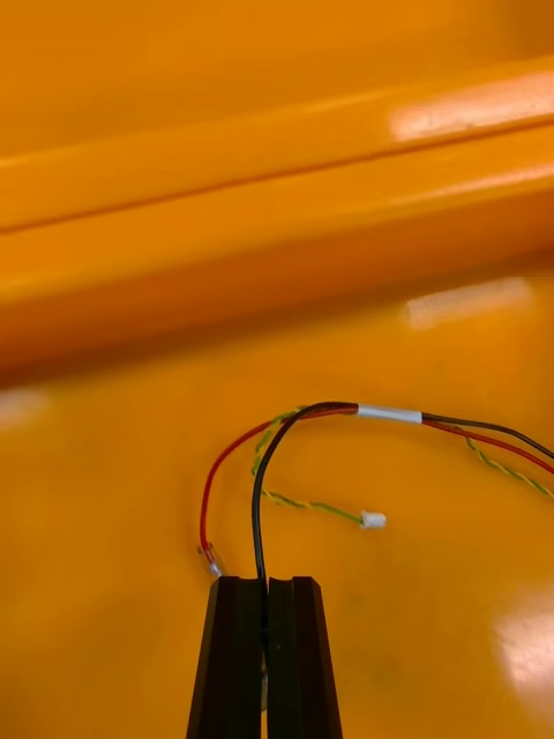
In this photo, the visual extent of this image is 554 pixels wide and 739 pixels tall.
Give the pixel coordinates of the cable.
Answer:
[346,410]

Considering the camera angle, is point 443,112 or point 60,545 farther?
point 60,545

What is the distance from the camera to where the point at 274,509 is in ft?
0.535

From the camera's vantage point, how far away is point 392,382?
0.553 ft

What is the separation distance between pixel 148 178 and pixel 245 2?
117 mm

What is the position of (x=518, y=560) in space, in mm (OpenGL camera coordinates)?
(95, -73, -171)

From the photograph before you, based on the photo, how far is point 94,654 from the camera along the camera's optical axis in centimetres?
15.6

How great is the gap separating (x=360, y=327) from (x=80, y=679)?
0.518 ft

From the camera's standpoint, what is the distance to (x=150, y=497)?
0.159m

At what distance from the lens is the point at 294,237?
10.3cm

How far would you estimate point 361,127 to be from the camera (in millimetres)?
103

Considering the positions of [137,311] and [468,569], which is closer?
[137,311]

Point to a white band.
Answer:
(389,413)

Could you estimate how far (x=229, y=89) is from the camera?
0.166 m

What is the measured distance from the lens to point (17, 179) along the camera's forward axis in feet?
0.317

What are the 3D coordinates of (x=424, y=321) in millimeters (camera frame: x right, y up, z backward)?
(59, 18, -170)

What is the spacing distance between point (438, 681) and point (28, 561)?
15.4 cm

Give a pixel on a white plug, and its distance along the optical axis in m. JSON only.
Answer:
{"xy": [371, 519], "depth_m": 0.165}

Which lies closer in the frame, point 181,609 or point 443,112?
point 443,112

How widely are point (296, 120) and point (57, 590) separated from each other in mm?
163
